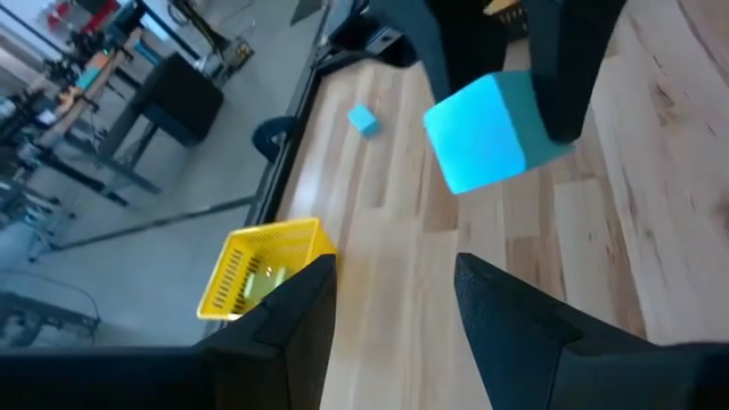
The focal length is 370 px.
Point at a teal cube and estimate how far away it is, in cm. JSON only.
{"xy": [492, 142], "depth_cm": 10.6}
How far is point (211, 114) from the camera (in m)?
3.856
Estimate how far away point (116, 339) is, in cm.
248.0
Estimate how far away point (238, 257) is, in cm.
47.4
